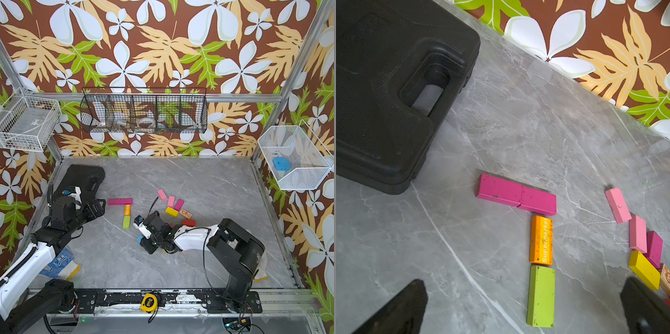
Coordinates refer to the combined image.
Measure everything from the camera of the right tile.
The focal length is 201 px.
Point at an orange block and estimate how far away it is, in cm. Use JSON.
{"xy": [541, 240], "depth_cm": 27.2}
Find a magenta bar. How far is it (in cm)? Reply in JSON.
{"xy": [515, 194], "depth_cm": 27.8}
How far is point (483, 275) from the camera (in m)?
0.235
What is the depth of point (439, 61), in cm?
25.1
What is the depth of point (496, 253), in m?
0.251
